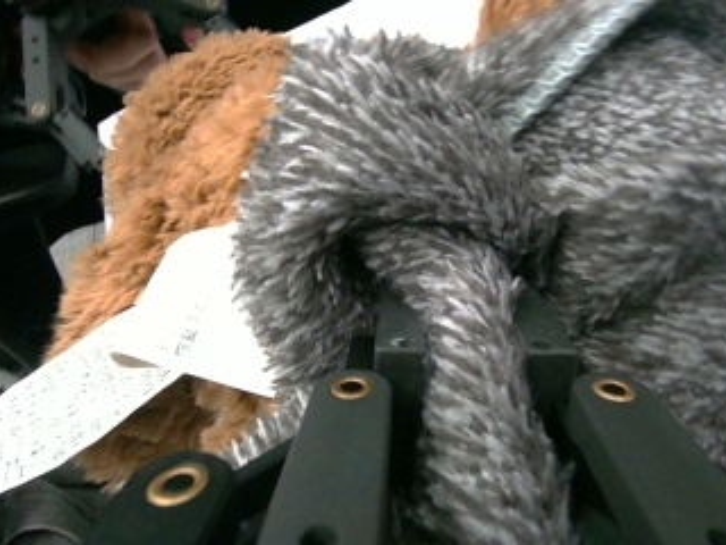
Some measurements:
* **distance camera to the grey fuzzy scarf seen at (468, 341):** 8 cm
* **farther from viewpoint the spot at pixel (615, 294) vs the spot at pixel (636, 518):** the spot at pixel (615, 294)
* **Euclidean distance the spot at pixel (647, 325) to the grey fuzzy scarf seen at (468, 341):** 4 cm
